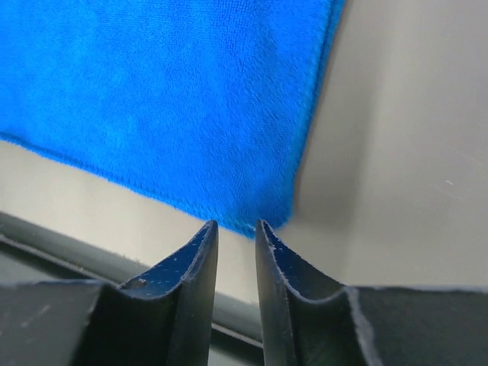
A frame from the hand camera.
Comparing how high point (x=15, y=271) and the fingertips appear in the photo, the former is lower.
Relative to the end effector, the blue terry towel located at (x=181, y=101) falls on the left.
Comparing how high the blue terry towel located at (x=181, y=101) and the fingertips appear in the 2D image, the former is higher.
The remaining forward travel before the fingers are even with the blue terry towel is 58 millimeters.
